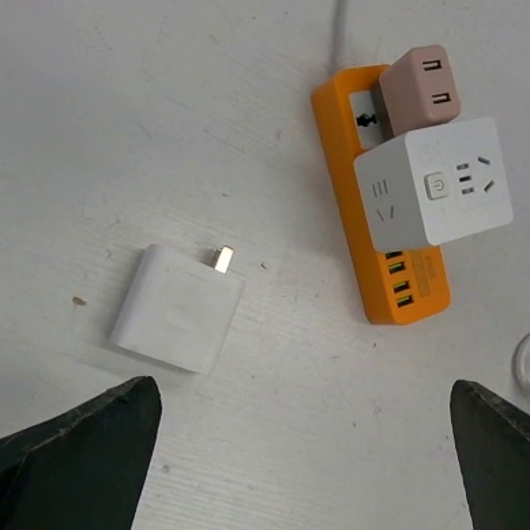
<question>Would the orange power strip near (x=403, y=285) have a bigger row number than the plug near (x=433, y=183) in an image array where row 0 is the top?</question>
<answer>yes</answer>
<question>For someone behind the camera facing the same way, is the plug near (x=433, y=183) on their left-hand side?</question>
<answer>no</answer>
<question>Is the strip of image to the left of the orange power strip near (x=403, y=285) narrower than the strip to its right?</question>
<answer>no</answer>
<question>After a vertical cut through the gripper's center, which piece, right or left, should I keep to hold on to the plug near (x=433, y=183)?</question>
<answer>right</answer>
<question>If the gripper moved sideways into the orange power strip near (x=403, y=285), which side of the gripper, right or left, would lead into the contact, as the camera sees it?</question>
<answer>right</answer>
